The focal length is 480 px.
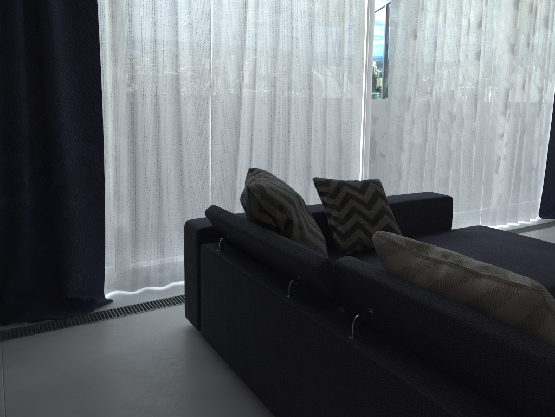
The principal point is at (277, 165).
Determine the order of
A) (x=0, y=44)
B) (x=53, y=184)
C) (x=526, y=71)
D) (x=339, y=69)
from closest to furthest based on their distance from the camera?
(x=0, y=44) → (x=53, y=184) → (x=339, y=69) → (x=526, y=71)

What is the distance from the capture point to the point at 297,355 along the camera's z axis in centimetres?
140

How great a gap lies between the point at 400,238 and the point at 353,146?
207 centimetres

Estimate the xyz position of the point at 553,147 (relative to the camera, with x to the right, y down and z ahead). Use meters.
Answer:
(2.54, -0.17, 4.41)

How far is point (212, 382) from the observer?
178cm

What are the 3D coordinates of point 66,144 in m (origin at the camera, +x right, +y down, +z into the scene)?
(-0.99, -0.10, 2.25)

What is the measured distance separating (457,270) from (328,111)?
7.16 ft

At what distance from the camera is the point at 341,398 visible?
48.2 inches

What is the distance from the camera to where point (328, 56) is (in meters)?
3.11

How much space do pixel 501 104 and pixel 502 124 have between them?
0.16 m

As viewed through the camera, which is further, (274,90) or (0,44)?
(274,90)

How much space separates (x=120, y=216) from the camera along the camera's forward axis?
2.55 meters

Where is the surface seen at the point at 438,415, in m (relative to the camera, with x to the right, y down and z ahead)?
(0.32, 0.50, 0.95)

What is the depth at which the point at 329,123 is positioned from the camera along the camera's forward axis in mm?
3174

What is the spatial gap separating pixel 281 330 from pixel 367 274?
0.40m

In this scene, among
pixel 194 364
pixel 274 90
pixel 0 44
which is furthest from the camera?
pixel 274 90

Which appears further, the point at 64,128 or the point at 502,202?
the point at 502,202

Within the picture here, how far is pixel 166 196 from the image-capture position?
2.65m

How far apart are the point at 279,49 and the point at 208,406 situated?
6.55ft

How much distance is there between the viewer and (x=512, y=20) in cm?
385

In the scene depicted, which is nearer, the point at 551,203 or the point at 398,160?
the point at 398,160

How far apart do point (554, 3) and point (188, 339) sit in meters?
4.09

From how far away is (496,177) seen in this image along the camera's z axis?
3.99 metres
